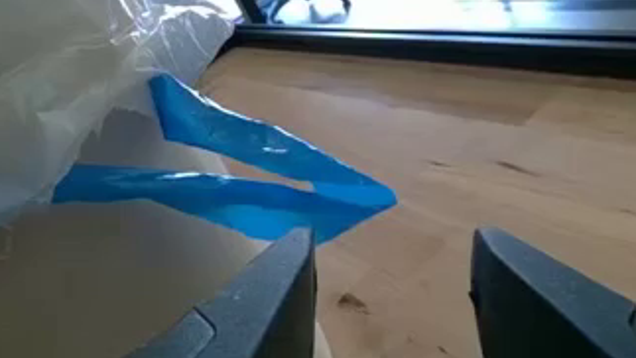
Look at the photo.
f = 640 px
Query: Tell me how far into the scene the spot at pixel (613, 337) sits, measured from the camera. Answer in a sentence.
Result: The spot at pixel (613, 337) has a depth from the camera of 67 mm.
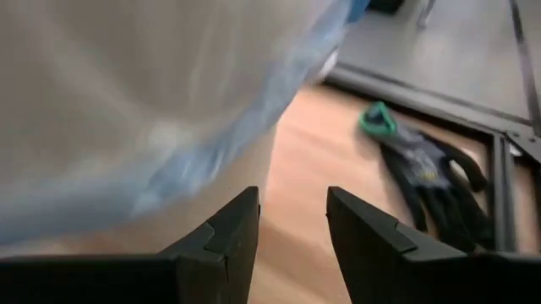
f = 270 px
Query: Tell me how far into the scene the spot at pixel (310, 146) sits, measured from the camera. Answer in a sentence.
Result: The spot at pixel (310, 146) has a depth from the camera of 387 mm.
